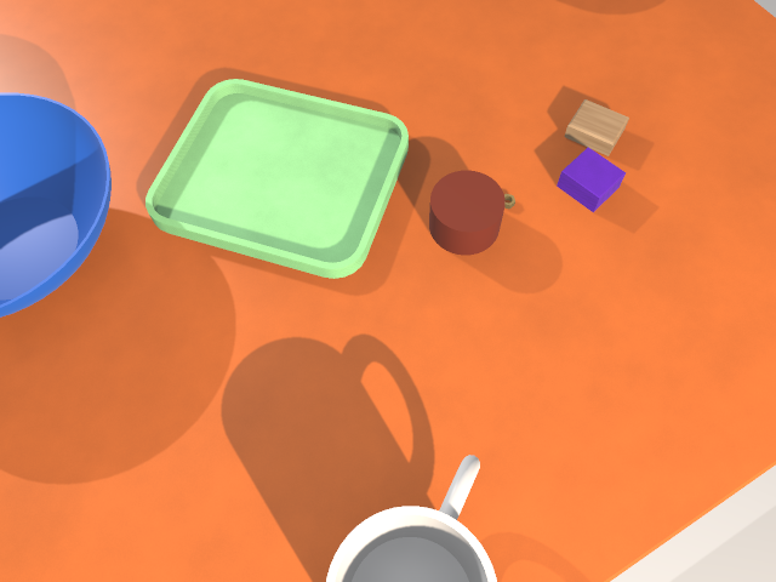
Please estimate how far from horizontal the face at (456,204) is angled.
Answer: 0°
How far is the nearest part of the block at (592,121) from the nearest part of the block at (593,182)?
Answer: 1.5 centimetres
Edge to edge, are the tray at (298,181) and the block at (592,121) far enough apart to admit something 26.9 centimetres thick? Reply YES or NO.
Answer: NO
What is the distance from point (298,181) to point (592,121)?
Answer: 23.0 centimetres
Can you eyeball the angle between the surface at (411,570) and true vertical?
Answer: 90°
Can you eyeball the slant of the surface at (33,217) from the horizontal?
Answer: 0°
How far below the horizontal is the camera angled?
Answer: 63°
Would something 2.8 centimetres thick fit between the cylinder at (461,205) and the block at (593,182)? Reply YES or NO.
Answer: YES
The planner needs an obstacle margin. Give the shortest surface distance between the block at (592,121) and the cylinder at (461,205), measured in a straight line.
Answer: 8.9 centimetres
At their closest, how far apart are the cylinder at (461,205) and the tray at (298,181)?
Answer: 3.4 centimetres
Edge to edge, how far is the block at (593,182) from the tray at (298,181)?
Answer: 11.7 centimetres
